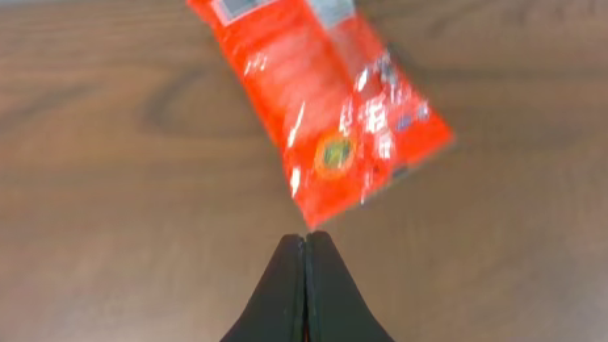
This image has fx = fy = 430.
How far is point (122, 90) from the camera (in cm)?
28.1
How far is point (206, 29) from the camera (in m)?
0.298
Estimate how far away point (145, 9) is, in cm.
29.6
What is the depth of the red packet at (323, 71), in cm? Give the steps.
True size ≈ 9.5 cm
Endpoints: (255, 108), (379, 42)
Size in pixels = √((379 - 255)² + (108 - 42)²) = 140 px
Depth = focal length × true size / size in pixels = 430 × 9.5 / 140 = 29.2 cm
